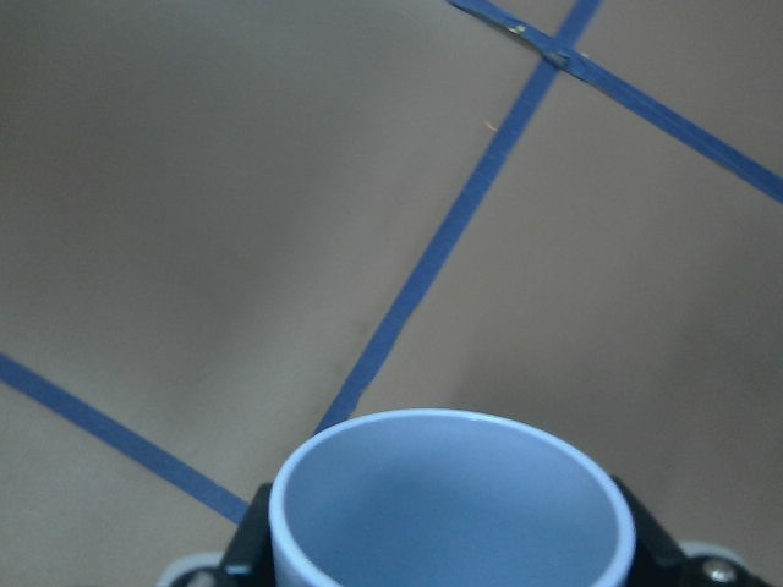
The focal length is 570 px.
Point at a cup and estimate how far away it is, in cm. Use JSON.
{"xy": [450, 514], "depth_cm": 16.2}
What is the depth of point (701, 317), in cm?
24.9
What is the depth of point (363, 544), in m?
0.157
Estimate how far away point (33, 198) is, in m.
0.243
